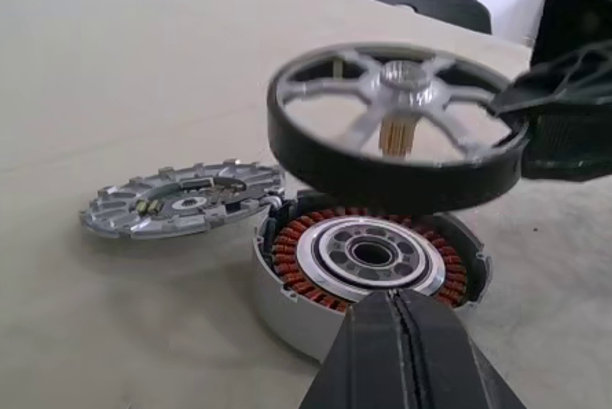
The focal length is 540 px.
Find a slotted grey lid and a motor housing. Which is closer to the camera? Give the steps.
Slotted grey lid: pixel (180, 198), depth ≈ 23.0 cm
Motor housing: pixel (365, 271), depth ≈ 18.4 cm
Depths: 18.4 < 23.0
Closer to the camera: motor housing
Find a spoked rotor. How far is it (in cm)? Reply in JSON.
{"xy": [395, 128], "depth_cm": 16.4}
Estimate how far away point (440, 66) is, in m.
0.172
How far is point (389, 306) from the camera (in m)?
0.087
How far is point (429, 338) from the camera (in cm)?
7.4
